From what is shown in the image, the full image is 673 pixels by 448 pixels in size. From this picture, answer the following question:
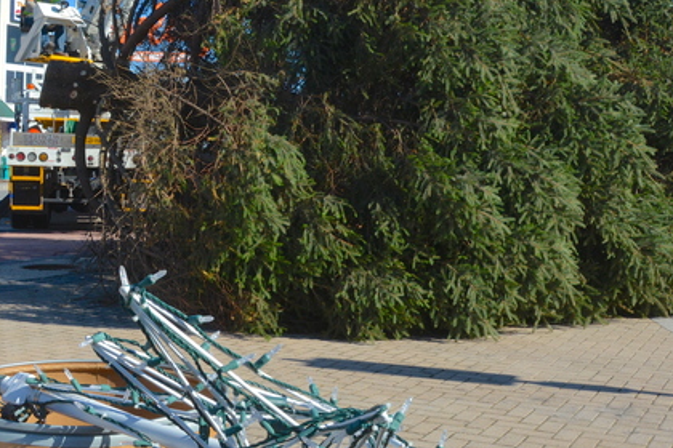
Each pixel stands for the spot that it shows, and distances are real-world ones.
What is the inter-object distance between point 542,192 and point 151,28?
3.98 m

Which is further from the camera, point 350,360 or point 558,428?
point 350,360

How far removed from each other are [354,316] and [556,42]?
116 inches

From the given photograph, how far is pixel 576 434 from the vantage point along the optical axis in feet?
17.9

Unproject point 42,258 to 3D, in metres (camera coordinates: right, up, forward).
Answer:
(-3.93, -0.45, 13.24)

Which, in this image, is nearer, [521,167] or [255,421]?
[255,421]

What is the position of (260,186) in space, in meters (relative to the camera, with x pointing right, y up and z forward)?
(-0.58, 0.29, 7.52)

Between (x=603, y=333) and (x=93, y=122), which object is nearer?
(x=603, y=333)

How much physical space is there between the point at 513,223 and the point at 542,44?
164 cm

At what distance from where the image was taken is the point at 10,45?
4920 centimetres

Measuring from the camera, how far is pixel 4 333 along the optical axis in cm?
796

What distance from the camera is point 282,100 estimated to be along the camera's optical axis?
26.9 ft

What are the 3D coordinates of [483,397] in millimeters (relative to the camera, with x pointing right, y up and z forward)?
(922, -1088, 6217)

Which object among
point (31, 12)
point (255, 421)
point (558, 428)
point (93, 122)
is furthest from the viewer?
point (31, 12)

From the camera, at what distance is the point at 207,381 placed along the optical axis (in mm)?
2023

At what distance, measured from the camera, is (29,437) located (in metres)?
2.40

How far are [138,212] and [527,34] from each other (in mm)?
3670

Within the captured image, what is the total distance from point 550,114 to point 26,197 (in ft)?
34.7

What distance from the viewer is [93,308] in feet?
30.4

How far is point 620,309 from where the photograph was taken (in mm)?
9556

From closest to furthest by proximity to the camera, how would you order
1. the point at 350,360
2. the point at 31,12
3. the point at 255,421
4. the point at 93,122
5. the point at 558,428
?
the point at 255,421
the point at 558,428
the point at 350,360
the point at 93,122
the point at 31,12

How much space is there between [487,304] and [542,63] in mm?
2124

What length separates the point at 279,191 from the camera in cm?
782
